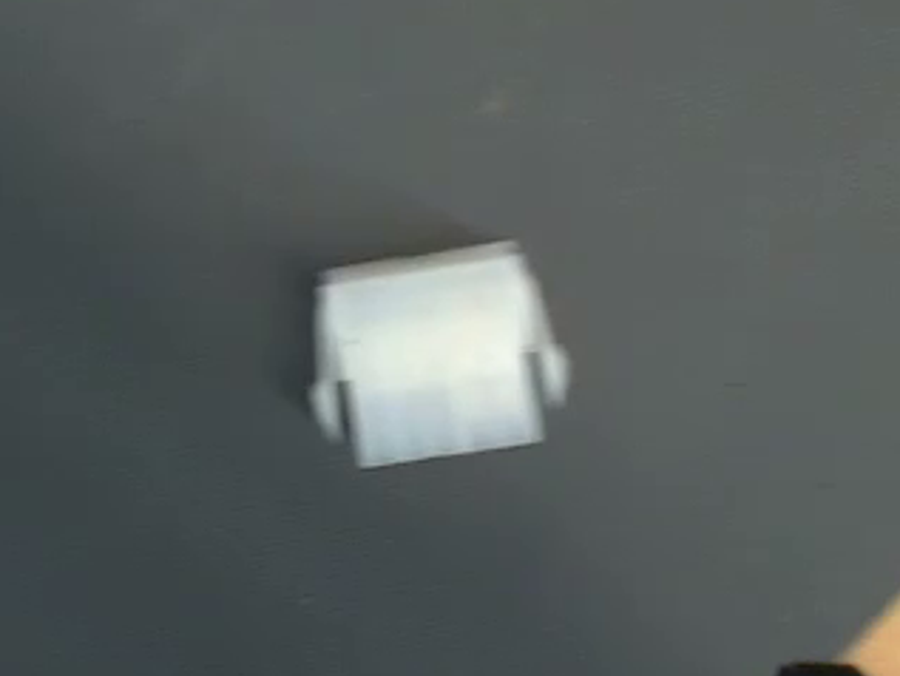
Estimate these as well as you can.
<question>How wide do my fingers need to spread to hold the ridged block at (432, 359)? Spell it out.</question>
<answer>three centimetres</answer>
<question>What is the distance between the camera and the ridged block at (432, 359)? Spell it out.</question>
<answer>twenty centimetres</answer>
